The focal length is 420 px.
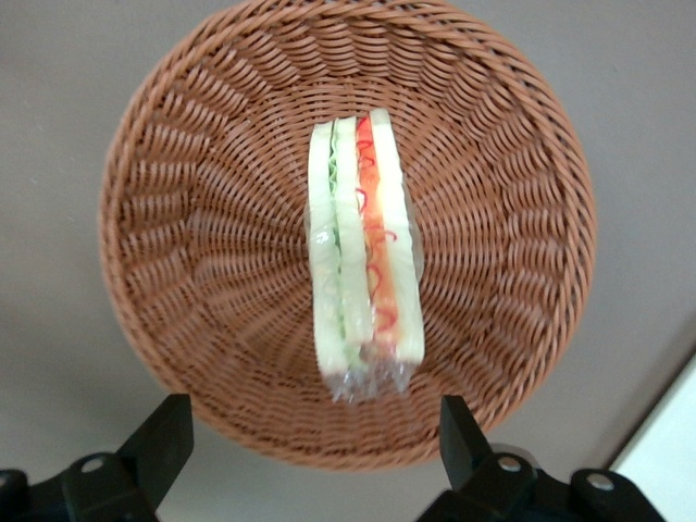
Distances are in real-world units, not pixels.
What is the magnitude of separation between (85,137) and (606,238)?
0.369 m

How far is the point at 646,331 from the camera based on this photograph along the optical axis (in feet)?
0.992

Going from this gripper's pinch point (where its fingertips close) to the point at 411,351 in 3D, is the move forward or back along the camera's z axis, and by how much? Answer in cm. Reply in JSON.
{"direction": "forward", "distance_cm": 2.0}

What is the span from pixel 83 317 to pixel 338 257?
24.7 centimetres

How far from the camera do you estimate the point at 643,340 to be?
304 millimetres

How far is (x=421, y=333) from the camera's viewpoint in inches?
7.39

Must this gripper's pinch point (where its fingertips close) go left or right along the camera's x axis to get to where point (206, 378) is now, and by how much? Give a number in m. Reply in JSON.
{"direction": "left", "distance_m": 0.088}

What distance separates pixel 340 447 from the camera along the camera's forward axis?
28.9cm

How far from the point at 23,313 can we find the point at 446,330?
1.075 feet

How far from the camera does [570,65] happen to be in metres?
0.263

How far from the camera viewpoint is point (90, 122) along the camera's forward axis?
0.291m

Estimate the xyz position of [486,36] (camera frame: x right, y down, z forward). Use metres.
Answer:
(0.068, -0.115, 0.209)

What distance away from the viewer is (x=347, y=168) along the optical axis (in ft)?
0.698

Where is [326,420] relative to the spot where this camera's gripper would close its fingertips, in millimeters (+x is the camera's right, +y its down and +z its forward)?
(-5, 58, 138)

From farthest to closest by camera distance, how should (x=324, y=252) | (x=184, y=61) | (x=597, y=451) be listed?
(x=597, y=451) > (x=184, y=61) > (x=324, y=252)

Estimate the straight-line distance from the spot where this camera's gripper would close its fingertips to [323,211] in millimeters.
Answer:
90

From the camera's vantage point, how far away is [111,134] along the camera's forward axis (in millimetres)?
292

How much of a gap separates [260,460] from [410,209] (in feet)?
0.792

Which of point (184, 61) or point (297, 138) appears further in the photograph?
point (297, 138)

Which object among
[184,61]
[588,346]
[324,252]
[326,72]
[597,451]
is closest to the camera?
[324,252]

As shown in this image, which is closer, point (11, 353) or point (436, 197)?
point (436, 197)

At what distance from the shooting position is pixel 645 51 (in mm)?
259

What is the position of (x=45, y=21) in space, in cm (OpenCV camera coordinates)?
(-20.1, -16.1, 27.7)

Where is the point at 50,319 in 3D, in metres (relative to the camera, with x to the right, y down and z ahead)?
(-0.237, 0.041, 0.331)

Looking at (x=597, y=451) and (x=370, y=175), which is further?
(x=597, y=451)

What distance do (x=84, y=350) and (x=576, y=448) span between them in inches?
15.69

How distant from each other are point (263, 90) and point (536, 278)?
8.13 inches
